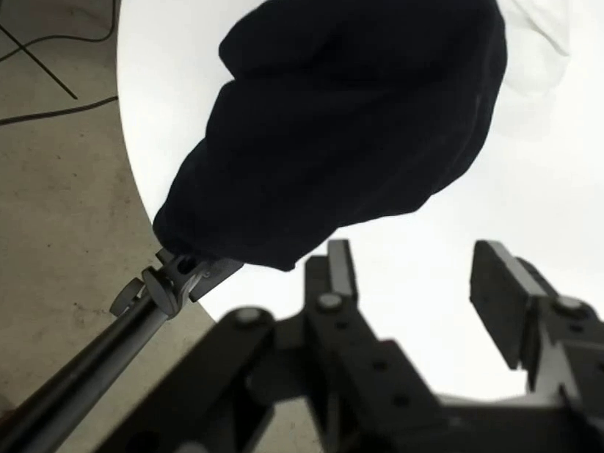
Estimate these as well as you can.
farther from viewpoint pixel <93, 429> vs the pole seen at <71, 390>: pixel <93, 429>
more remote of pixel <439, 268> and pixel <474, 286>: pixel <439, 268>
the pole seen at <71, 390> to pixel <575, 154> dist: 592 mm
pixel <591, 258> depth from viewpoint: 661 mm
